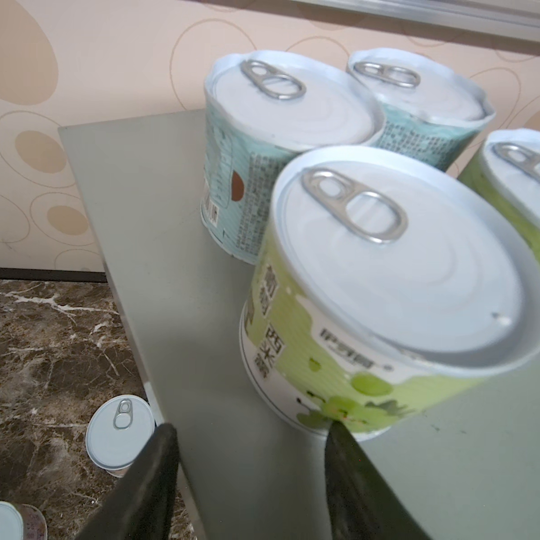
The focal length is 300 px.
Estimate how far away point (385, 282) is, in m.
0.073
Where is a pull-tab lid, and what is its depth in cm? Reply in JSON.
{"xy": [411, 83], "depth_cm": 15.1}
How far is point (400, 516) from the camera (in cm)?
6.1
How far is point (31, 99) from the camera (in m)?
0.350
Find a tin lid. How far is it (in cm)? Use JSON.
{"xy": [291, 100], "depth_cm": 12.5}
